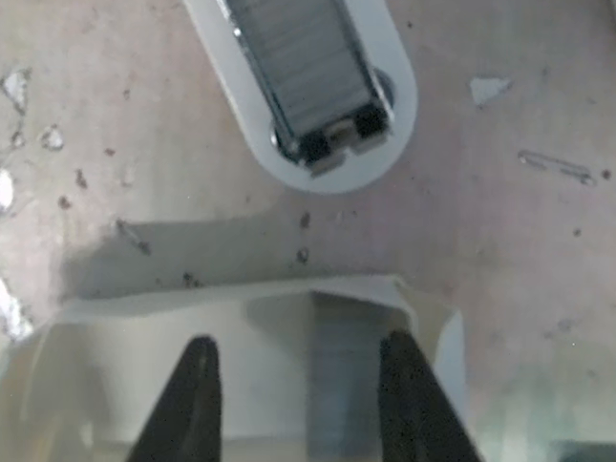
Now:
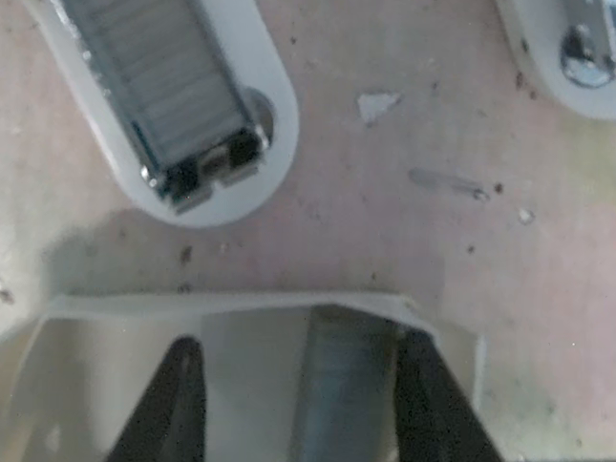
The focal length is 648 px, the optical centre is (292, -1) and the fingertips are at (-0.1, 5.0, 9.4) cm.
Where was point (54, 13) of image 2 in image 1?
out of view
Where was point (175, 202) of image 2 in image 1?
[308, 167]
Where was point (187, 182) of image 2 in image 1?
[318, 150]
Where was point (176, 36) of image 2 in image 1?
[312, 16]
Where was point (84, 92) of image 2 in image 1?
[224, 65]
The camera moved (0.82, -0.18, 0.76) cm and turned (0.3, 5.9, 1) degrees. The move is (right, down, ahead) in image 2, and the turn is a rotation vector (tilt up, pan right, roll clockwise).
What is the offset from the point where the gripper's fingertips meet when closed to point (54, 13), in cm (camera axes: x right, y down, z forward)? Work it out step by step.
Match in image 1: out of view, so can't triangulate
Depth by eye: about 8.6 cm
Right of the camera = (x - centre x) * depth / focal length = (54 - 292) * 8.6 / 648 = -3.2 cm
Down from the camera = (y - centre y) * depth / focal length = (13 - (-1)) * 8.6 / 648 = 0.2 cm
Offset = (right, down, depth) - fingertips = (-3.2, 0.2, 8.6) - (-0.1, 5.0, 9.4) = (-3.1, -4.8, -0.8) cm
Between the fingers? no
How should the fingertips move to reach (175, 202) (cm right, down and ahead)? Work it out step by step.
Match in image 1: (308, 167)
Lens distortion: small
Corrected for the turn = (308, 167) rotated by (-0.3, -5.9, -1) degrees = (244, 171)
Disparity in x = 244 - 175 = 69 px
Pixels from centre = 244 - 292 = -48 px
Depth = (focal length * move right - pixels from centre * move ahead) / disparity = (648 * 0.82 - (-48) * 0.76) / 69 = (531.36 - (-36.48)) / 69 = 567.84 / 69 = 8.2 cm
Right of the camera: about -1.5 cm
Down from the camera: about 2.4 cm
Offset = (right, down, depth) - fingertips = (-1.5, 2.4, 8.2) - (-0.1, 5.0, 9.4) = (-1.4, -2.6, -1.2) cm
Between the fingers? no
